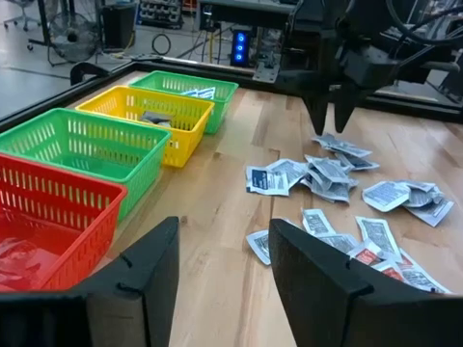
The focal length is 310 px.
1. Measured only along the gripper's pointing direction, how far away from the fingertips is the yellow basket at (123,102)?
~39.6 cm
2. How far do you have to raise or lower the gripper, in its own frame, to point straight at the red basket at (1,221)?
Down: 8.2 cm
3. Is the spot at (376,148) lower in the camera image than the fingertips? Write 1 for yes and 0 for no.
0
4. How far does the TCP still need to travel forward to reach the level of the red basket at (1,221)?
~15.8 cm
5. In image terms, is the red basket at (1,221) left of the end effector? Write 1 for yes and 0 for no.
1
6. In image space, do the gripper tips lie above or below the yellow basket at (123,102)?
Below
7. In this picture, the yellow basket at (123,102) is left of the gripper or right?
Left
